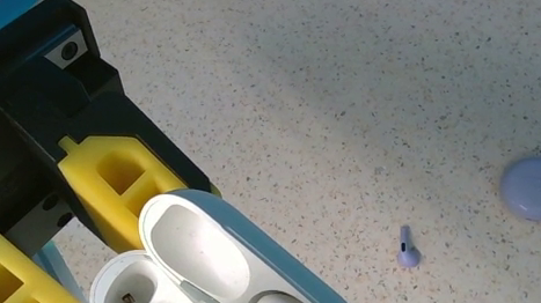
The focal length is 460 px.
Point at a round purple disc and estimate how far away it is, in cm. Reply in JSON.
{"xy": [536, 185], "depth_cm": 33.4}
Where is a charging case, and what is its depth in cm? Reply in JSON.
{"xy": [199, 276], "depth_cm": 10.2}
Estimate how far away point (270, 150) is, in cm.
42.3
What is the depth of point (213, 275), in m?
0.10
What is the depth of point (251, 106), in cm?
44.3
